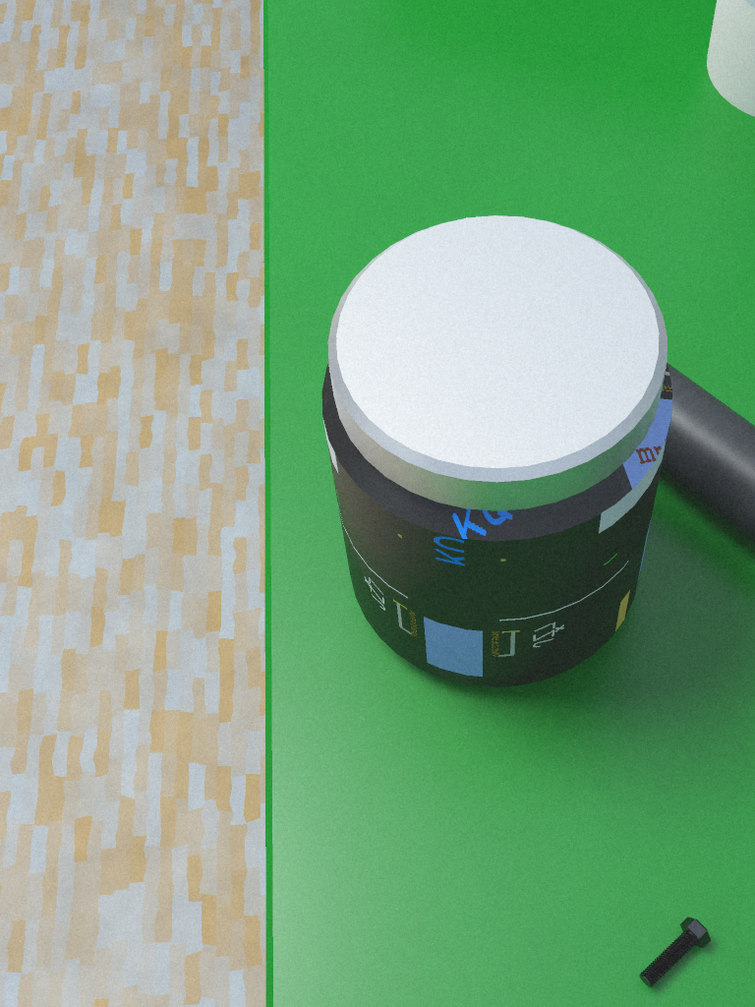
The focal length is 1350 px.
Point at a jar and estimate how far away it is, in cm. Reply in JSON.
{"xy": [496, 444], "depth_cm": 27.3}
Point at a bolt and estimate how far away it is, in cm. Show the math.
Pixel: (676, 950)
Edge pixels: (644, 983), (702, 925)
Apparent size = √((702 − 644)² + (983 − 925)²) = 82 px
Actual size ≈ 1.9 cm
Depth = focal length × actual size ÷ apparent size = 1350 × 1.9 ÷ 82 = 31.3 cm
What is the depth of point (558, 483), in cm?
27.4
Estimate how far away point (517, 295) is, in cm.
29.3
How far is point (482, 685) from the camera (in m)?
0.35
